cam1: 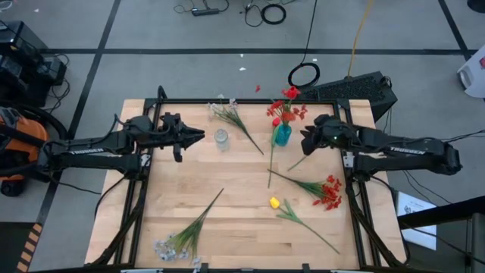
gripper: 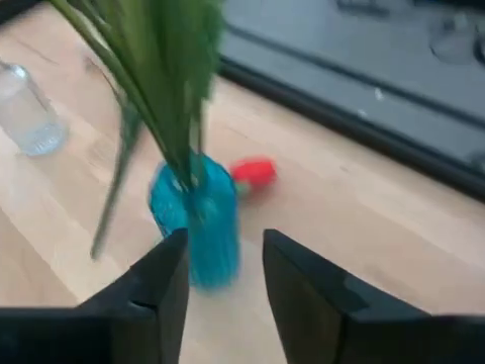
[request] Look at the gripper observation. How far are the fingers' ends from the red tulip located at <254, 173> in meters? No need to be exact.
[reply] About 0.20 meters.
